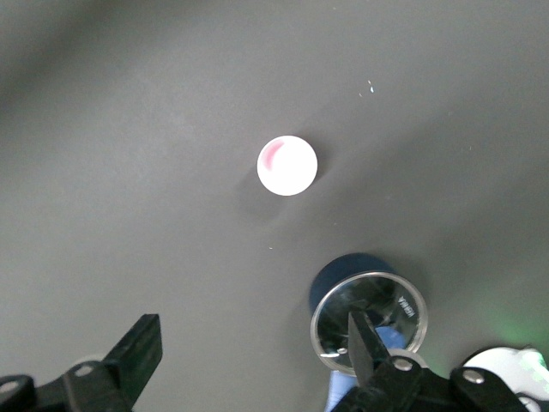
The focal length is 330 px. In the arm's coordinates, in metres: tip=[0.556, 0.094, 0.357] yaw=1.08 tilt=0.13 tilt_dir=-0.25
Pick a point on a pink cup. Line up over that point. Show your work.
Pink cup: at (286, 165)
Going straight down, the gripper lands at: (263, 201)
Gap right in the image ≈ 0.032 m
Gap up in the image ≈ 0.061 m
Image right, in the arm's axes = (cos(yaw), sin(yaw)) = (cos(1.08), sin(1.08)) = (0.471, 0.882)
Image up, in the arm's axes = (-sin(yaw), cos(yaw)) = (-0.882, 0.471)
Move = gap right · image right + gap up · image up = 0.032 · (0.471, 0.882) + 0.061 · (-0.882, 0.471) = (-0.039, 0.057) m
Target = tip + move = (0.556, 0.094) + (-0.039, 0.057) = (0.517, 0.151) m
Length of the move = √((-0.039)² + 0.057²) = 0.069 m
Lined up already (within 0.02 m)? 0.069 ≥ 0.02, so no
